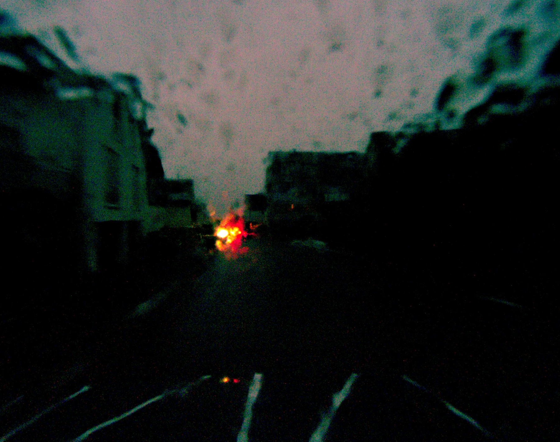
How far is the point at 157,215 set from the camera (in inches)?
964

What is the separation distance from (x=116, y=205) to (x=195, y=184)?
134ft

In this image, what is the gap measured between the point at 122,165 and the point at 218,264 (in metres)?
6.19

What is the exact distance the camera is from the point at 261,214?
7109 cm

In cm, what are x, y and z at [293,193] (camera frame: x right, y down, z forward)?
(200, -427, 4493)

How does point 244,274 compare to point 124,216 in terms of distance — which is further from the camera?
point 124,216

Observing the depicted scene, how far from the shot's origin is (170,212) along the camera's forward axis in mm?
46769

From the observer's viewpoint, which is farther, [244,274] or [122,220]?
[122,220]

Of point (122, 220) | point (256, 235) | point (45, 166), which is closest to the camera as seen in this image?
point (45, 166)

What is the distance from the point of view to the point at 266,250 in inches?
845

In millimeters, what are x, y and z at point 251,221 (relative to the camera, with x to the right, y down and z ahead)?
(-6982, 182, 69154)

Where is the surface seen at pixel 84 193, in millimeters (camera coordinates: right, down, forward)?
(-6140, -875, 8568)

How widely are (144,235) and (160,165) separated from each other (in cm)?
1029

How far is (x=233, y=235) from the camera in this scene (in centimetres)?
5486

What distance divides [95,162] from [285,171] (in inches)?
1444

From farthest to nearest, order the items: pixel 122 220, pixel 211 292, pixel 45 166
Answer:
pixel 122 220 → pixel 45 166 → pixel 211 292

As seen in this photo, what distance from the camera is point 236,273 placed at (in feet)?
35.3

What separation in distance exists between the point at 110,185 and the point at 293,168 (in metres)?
35.6

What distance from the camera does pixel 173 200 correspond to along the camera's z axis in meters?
46.1

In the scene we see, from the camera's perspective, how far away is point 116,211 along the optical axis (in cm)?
1136

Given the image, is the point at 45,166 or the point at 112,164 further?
the point at 112,164

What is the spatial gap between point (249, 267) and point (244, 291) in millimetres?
4500

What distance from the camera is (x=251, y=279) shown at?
9393mm
